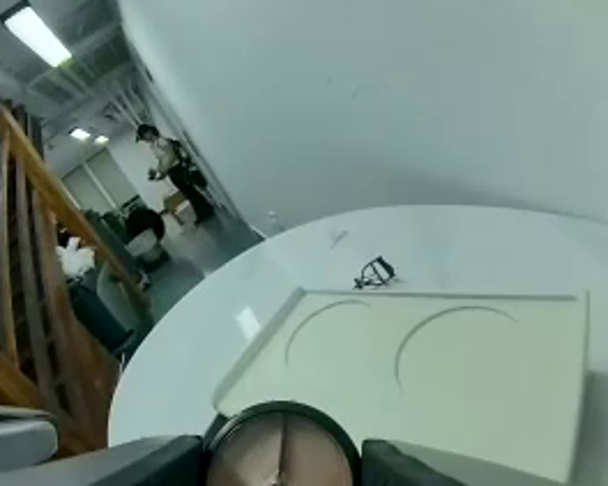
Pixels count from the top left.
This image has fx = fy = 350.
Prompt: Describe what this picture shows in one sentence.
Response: A tilted wrist-camera view shows a rounded white table with a cream panel and a small black object on it, with wooden railings and a standing person in the background on the left.

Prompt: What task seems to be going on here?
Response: A gripper seems to be working at a white table, over a pale tray-like panel with a small dark object just behind it.

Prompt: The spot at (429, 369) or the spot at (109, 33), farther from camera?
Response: The spot at (109, 33).

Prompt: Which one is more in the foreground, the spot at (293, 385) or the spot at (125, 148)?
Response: The spot at (293, 385).

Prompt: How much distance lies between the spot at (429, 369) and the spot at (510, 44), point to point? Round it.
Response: 0.31m.

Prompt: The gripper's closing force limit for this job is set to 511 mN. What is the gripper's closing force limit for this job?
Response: 511 mN

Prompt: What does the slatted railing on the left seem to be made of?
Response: Brown wood

